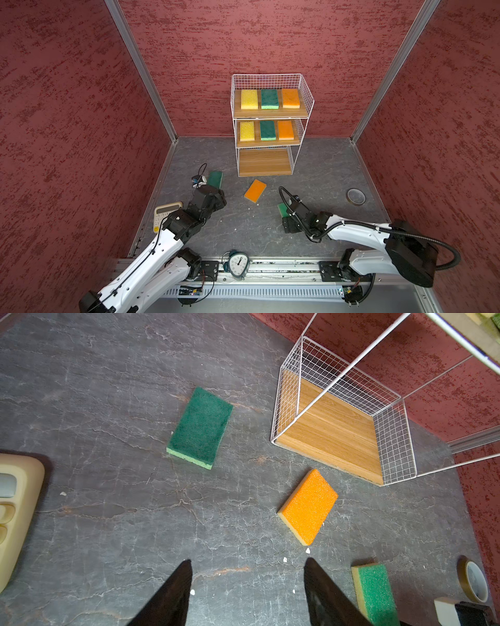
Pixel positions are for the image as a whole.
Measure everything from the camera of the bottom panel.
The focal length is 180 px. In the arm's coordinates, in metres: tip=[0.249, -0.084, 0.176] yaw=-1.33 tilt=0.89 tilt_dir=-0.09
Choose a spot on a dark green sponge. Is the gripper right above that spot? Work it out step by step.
Dark green sponge: pixel (201, 427)
Going straight down, the gripper lands at: (199, 552)
Offset right in the image ≈ -0.015 m
Offset up in the image ≈ 0.168 m
Image right, in the arm's axes = (cos(yaw), sin(yaw)) = (cos(-1.33), sin(-1.33)) = (0.238, -0.971)
Image up, in the arm's axes = (-sin(yaw), cos(yaw)) = (0.971, 0.238)
Move = offset right × image right + offset up × image up = -0.015 × (0.238, -0.971) + 0.168 × (0.971, 0.238) = (0.160, 0.055) m
New position = tip + move = (0.249, -0.084) + (0.160, 0.055) = (0.409, -0.029) m
Length of the move = √(0.160² + 0.055²) = 0.169 m
Lined up (within 0.02 m)? 0.169 ≥ 0.02, so no
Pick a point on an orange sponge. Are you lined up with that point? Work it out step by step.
Orange sponge: pixel (308, 506)
Going straight down, the gripper lands at: (199, 552)
Offset right in the image ≈ 0.174 m
Offset up in the image ≈ 0.064 m
Image right, in the arm's axes = (cos(yaw), sin(yaw)) = (cos(-1.33), sin(-1.33)) = (0.238, -0.971)
Image up, in the arm's axes = (-sin(yaw), cos(yaw)) = (0.971, 0.238)
Move = offset right × image right + offset up × image up = 0.174 × (0.238, -0.971) + 0.064 × (0.971, 0.238) = (0.104, -0.154) m
New position = tip + move = (0.249, -0.084) + (0.104, -0.154) = (0.353, -0.238) m
Length of the move = √(0.104² + (-0.154)²) = 0.186 m
Lined up (within 0.02 m)? 0.186 ≥ 0.02, so no
